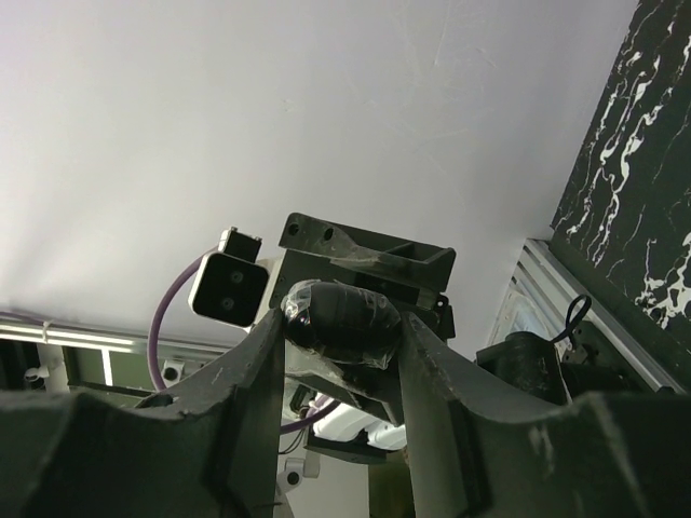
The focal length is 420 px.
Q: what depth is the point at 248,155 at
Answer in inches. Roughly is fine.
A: 25
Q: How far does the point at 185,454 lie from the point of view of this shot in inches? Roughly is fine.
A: 2
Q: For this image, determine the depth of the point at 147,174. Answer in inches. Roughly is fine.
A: 25
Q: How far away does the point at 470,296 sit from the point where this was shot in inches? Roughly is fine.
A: 29
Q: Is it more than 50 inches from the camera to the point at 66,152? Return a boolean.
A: False
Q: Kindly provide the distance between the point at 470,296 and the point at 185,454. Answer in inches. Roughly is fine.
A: 29
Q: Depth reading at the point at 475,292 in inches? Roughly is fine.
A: 29
